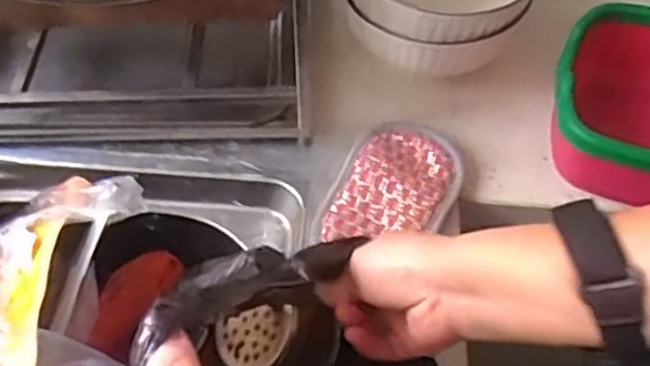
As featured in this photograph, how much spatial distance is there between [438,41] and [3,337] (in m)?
0.369

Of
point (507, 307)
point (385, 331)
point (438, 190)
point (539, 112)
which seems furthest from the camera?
point (539, 112)

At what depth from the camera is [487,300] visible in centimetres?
38.0

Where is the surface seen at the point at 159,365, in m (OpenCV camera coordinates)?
(-0.054, 0.059, 0.230)

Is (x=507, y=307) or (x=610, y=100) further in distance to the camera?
(x=610, y=100)

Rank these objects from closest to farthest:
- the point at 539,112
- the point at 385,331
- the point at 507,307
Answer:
1. the point at 507,307
2. the point at 385,331
3. the point at 539,112

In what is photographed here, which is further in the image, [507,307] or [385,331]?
[385,331]

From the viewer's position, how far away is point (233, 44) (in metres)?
0.671

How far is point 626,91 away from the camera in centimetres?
60.8

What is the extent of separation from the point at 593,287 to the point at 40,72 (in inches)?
19.09

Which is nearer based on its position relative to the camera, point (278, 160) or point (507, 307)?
point (507, 307)

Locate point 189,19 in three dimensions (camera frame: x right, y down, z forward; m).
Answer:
(-0.113, -0.136, 0.571)

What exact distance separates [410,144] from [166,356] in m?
0.365

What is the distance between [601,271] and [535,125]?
26.2 centimetres

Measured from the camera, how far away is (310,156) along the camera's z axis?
578 millimetres

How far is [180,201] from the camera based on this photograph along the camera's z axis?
0.581m

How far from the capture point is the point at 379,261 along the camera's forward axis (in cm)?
41.4

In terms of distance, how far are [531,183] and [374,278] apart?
207 mm

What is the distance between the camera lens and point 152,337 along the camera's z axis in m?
0.244

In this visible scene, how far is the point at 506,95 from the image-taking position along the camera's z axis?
63.3cm

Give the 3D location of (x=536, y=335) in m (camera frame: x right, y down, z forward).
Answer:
(0.103, 0.075, 0.372)

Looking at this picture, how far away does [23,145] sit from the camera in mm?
576

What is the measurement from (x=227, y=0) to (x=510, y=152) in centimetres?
25.7
